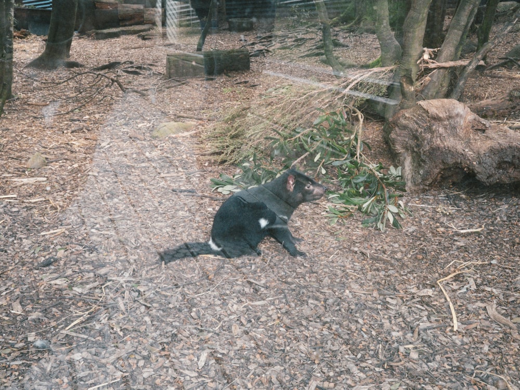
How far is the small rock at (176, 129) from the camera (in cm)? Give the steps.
Opposite edges: (152, 135), (195, 124)
True size ≈ 24.8 cm
Size in pixels = sqrt((195 - 152)^2 + (135 - 124)^2) = 44 px
Focal length ≈ 410 px
Depth = focal length * true size / size in pixels = 410 * 24.8 / 44 = 231.1 cm
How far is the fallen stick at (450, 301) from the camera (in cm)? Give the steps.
Opposite edges: (465, 270), (454, 331)
True size ≈ 23.8 cm
Size in pixels = sqrt((465 - 454)^2 + (331 - 270)^2) = 62 px
Depth = focal length * true size / size in pixels = 410 * 23.8 / 62 = 157.4 cm
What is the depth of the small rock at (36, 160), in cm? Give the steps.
Opposite edges: (26, 162), (46, 162)
True size ≈ 9.1 cm
Size in pixels = 46 - 26 = 20 px
Depth = focal length * true size / size in pixels = 410 * 9.1 / 20 = 186.6 cm
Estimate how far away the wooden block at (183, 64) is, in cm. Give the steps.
Opposite edges: (165, 66), (204, 65)
True size ≈ 23.6 cm
Size in pixels = sqrt((204 - 165)^2 + (66 - 65)^2) = 39 px
Depth = focal length * true size / size in pixels = 410 * 23.6 / 39 = 248.1 cm
